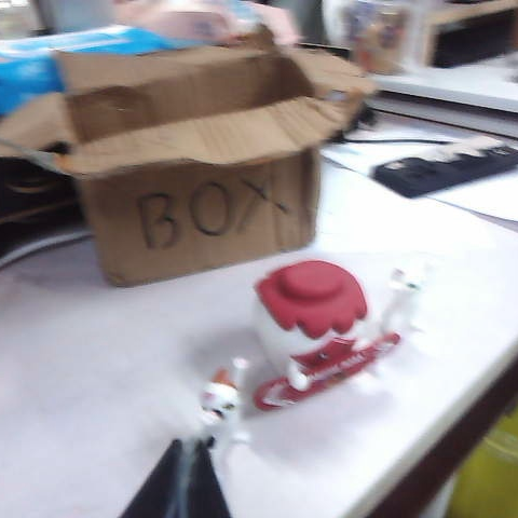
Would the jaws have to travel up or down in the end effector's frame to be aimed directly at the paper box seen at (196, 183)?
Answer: Down.
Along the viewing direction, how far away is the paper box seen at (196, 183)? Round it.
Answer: Approx. 15 inches.
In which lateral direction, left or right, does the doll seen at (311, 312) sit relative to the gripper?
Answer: Right.
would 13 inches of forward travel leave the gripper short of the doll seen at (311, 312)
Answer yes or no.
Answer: No.
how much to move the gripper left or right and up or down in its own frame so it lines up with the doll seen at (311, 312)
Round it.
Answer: Right by 2 inches; down by 3 inches.
